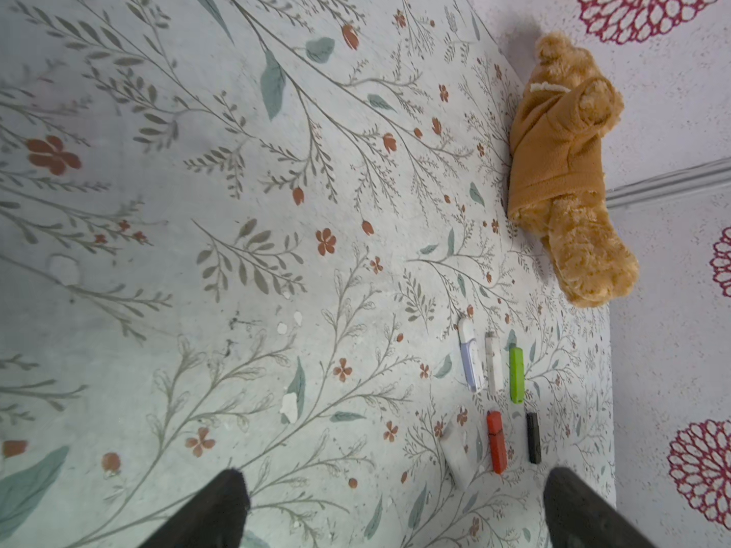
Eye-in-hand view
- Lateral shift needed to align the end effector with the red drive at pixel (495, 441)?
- Right 0.095 m.
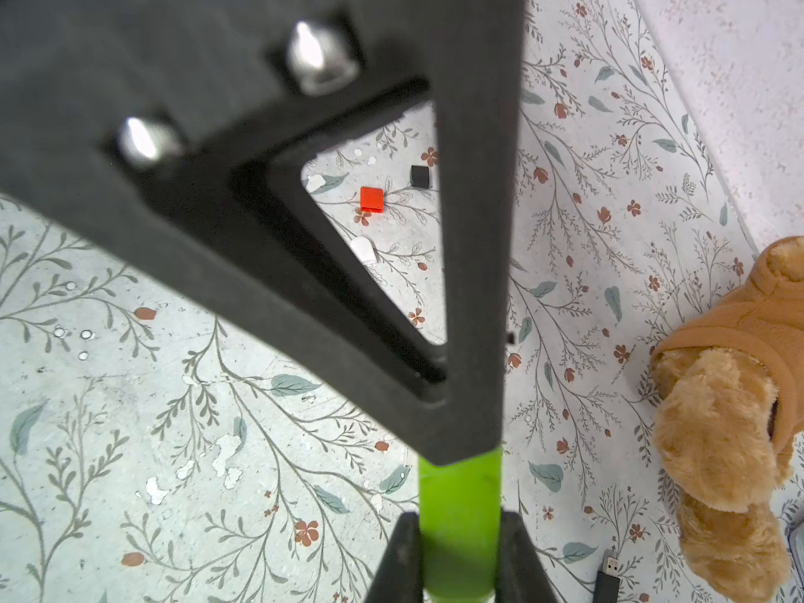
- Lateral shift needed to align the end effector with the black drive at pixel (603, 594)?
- Right 0.111 m.
